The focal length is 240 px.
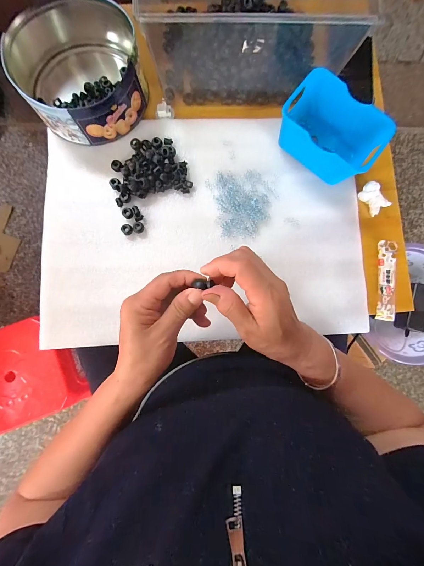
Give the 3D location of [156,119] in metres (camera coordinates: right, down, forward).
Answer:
(-0.095, -0.280, 0.408)

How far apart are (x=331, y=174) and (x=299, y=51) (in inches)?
9.17

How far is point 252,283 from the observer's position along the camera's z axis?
20.3cm

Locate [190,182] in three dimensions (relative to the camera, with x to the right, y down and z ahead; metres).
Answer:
(-0.035, -0.167, 0.397)

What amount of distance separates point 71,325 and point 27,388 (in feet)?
1.261

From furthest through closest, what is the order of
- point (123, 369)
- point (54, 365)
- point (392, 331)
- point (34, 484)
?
1. point (392, 331)
2. point (54, 365)
3. point (34, 484)
4. point (123, 369)

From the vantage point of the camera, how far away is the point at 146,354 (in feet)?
0.704

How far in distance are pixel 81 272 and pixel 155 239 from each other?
5.02 inches

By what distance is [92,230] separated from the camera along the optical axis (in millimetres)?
386

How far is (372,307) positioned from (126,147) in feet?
1.618

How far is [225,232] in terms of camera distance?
393 millimetres

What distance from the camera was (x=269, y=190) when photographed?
1.315 feet

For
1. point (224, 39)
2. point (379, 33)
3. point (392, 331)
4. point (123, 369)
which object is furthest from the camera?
point (379, 33)

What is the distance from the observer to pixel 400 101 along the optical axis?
0.959 metres

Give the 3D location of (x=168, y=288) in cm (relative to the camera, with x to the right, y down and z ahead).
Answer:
(-4.1, 0.5, 22.5)

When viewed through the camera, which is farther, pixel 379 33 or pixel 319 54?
pixel 379 33

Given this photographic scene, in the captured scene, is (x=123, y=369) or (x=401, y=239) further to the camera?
(x=401, y=239)

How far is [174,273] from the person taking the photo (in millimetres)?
226

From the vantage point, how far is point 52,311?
36.1 centimetres

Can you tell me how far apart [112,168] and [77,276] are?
0.602ft

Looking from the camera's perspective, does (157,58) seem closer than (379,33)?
Yes

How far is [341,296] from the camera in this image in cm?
39.7

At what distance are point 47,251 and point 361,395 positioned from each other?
0.473m
